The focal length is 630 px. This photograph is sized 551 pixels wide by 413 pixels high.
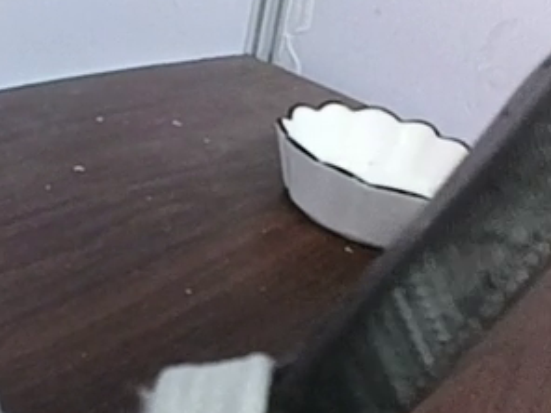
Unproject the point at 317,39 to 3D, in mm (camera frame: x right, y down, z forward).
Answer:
(52, -199, 734)

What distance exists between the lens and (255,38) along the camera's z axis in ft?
2.464

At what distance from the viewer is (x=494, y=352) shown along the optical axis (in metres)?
0.300

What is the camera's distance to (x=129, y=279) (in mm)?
290

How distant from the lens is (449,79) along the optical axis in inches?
24.81

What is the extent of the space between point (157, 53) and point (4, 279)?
0.418m

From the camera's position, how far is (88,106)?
47.7cm

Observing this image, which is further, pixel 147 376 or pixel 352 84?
pixel 352 84

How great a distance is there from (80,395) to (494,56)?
0.519 meters

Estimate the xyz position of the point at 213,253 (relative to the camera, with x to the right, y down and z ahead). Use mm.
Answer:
(-33, 25, 325)

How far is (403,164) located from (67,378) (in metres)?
0.298

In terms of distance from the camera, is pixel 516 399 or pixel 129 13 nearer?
pixel 516 399

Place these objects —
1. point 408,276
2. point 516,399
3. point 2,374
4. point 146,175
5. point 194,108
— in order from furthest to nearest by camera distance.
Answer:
point 194,108, point 146,175, point 516,399, point 2,374, point 408,276

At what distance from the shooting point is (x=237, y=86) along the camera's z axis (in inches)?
22.99

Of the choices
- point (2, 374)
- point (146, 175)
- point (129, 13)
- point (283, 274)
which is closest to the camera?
point (2, 374)

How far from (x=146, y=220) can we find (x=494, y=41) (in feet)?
1.360

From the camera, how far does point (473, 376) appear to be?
279 millimetres

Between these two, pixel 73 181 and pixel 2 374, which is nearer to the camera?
pixel 2 374

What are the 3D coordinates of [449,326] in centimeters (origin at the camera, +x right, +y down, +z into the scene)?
(1.4, 0.9, 4.9)

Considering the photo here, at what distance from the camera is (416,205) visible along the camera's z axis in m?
0.336

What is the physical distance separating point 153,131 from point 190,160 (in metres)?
0.051

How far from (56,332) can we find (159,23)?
44.9 centimetres

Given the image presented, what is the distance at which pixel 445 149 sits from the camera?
17.16 inches
